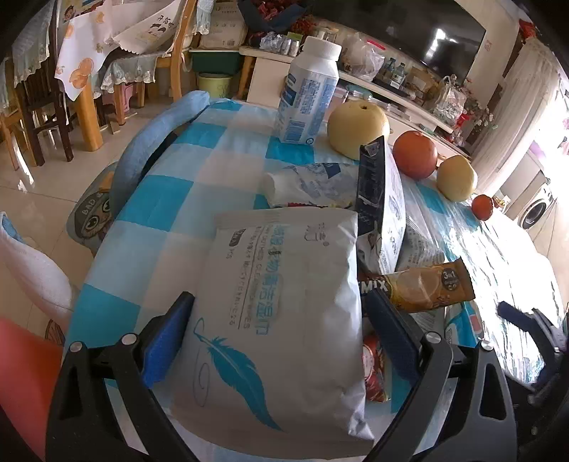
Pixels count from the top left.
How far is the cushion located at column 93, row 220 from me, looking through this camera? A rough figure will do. about 32 cm
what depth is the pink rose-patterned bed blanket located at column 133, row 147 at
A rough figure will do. pink rose-patterned bed blanket not found
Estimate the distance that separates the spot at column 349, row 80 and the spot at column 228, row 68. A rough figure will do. about 69 cm
